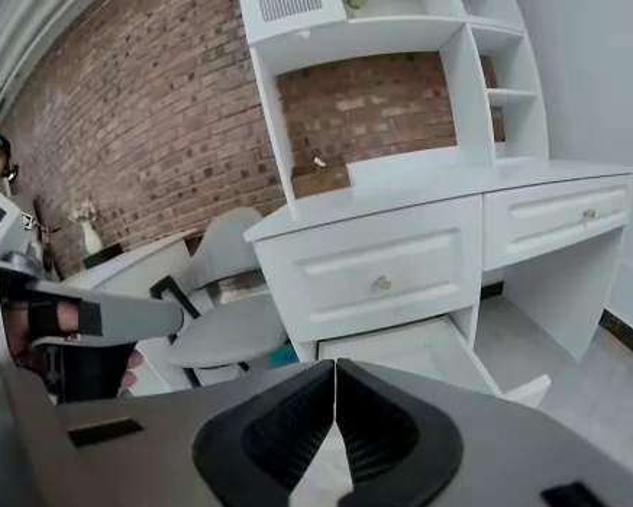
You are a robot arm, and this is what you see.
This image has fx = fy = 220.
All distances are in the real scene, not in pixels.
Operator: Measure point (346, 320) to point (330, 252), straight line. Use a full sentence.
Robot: The real-world distance between point (346, 320) and point (330, 252) is approximately 138 millimetres.
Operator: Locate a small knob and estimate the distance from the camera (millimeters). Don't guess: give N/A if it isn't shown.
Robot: (378, 284), 345 millimetres
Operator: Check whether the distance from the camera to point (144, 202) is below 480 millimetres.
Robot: no
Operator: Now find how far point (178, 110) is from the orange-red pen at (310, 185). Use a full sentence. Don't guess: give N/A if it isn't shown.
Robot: N/A
